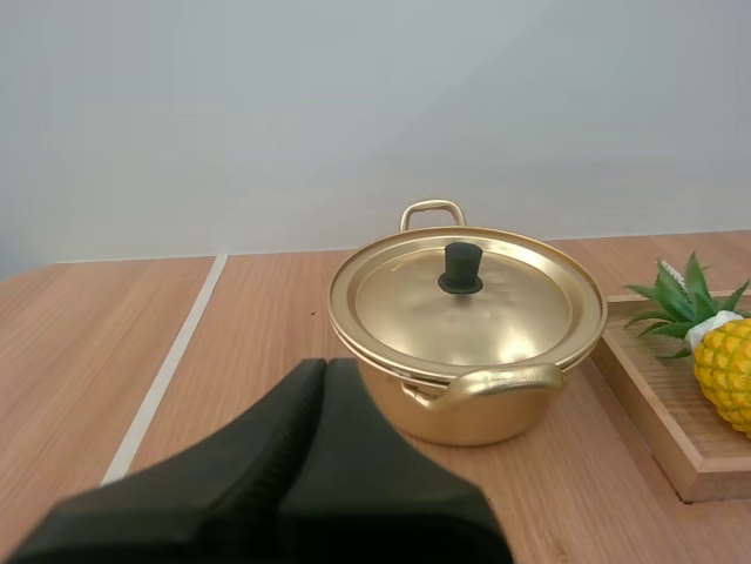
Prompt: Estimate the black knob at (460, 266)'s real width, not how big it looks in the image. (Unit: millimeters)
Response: Maybe 21 mm.

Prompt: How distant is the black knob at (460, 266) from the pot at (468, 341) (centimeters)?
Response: 5 cm or so.

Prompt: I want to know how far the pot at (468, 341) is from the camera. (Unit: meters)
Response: Depth: 0.25 m.

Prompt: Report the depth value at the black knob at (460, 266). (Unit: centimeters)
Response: About 27 cm.

